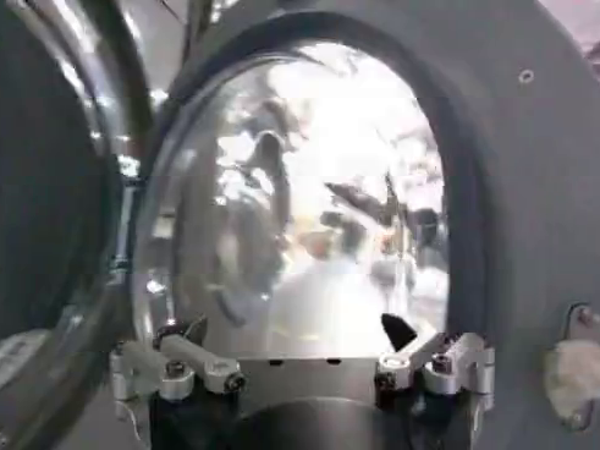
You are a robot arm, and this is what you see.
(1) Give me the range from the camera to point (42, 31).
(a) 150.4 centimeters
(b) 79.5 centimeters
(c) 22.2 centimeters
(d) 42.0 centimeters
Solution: d
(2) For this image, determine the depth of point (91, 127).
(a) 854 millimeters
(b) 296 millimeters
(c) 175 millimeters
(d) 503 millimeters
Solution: d
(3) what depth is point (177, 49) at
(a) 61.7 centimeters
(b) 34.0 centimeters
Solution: a
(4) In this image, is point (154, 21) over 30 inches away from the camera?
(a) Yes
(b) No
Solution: b
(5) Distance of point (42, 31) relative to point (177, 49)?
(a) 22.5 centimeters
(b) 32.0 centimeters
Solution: a
